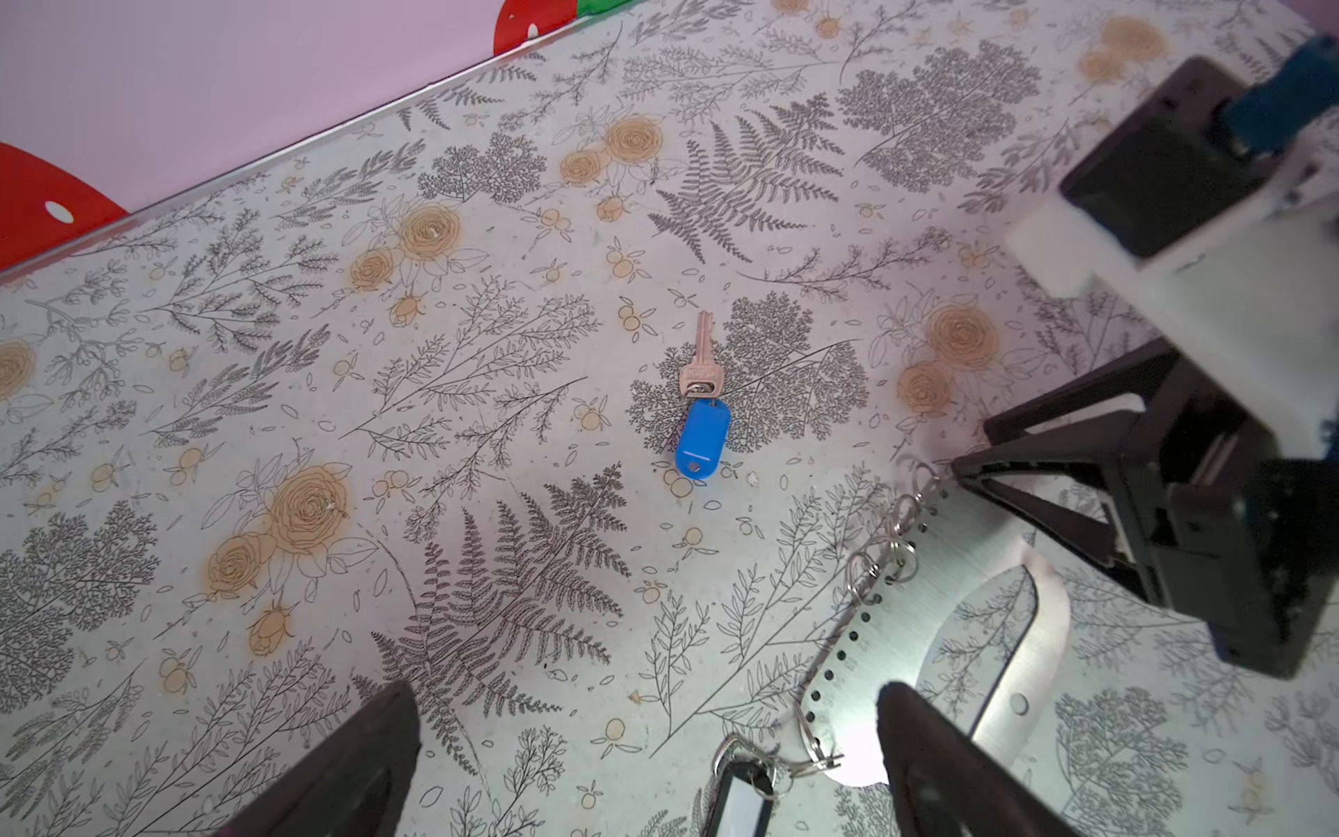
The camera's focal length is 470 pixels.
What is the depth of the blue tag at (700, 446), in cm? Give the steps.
Actual size: about 4.4 cm
Edge pixels: (691, 477), (715, 399)
Size in the image = sqrt((715 - 691)^2 + (477 - 399)^2) = 82 px
Depth = focal length * actual size / size in the image = 470 * 4.4 / 82 = 25.2 cm
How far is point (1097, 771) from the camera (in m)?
0.199
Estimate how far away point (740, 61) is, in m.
0.341
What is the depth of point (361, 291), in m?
0.288
